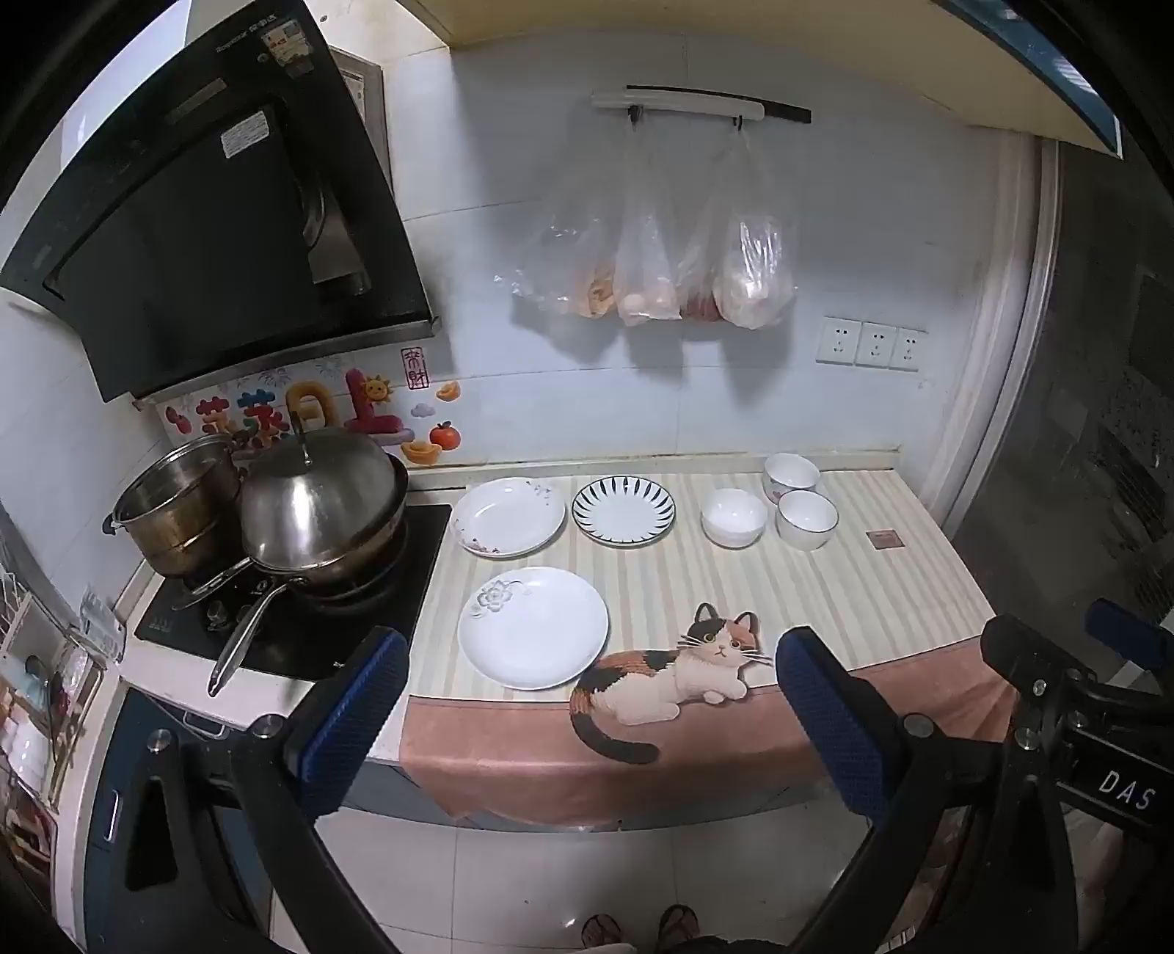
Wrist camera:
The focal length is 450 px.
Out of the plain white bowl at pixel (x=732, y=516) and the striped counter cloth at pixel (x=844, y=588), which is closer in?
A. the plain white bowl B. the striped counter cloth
B.
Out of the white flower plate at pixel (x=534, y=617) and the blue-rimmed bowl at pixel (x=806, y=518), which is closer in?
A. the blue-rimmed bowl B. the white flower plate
B.
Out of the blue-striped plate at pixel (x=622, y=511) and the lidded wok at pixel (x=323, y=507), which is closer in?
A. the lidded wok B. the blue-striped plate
A.
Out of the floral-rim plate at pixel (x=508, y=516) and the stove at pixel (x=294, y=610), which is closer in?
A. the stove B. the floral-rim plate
A.
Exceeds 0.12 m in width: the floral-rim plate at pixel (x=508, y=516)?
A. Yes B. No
A.
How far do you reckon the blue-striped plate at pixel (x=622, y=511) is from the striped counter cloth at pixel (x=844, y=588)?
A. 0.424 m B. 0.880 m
A.
